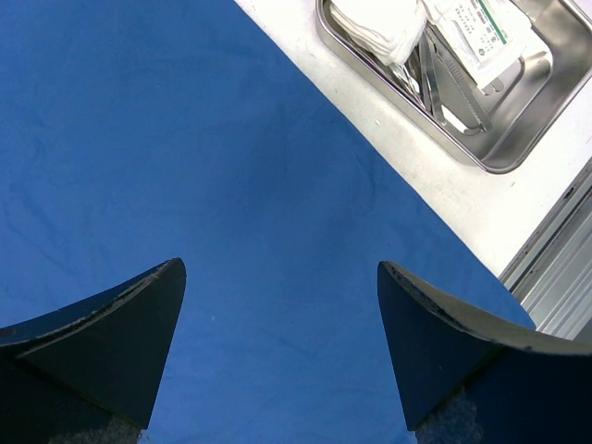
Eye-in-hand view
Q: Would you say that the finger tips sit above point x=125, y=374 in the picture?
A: yes
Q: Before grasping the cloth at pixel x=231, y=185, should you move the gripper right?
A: no
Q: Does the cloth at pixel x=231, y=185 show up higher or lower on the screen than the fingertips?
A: higher
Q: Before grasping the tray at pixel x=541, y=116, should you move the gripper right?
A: yes
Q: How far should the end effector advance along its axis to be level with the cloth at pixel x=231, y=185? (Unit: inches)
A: approx. 6.6 inches
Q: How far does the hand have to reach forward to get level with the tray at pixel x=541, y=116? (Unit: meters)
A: approx. 0.223 meters
